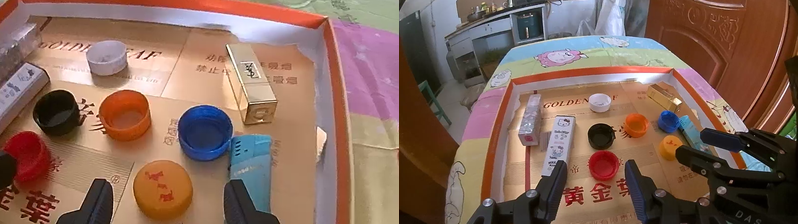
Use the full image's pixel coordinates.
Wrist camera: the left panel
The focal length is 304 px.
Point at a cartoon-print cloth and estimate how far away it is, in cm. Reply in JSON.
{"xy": [397, 87], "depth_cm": 20.0}
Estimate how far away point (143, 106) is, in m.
0.183
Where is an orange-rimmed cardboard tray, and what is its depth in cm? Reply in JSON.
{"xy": [337, 87], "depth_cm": 16.5}
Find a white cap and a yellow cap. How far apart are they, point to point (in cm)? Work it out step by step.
White cap: at (106, 57), depth ~ 21.4 cm
Yellow cap: at (163, 190), depth ~ 14.4 cm
Offset in the image plane ~ 8.7 cm
Depth offset = 21.4 - 14.4 = 7.0 cm
Distance = sqrt(offset in the image plane**2 + depth offset**2) = sqrt(8.7**2 + 7.0**2) = 11.2 cm
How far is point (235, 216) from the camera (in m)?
0.098
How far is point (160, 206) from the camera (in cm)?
14.0
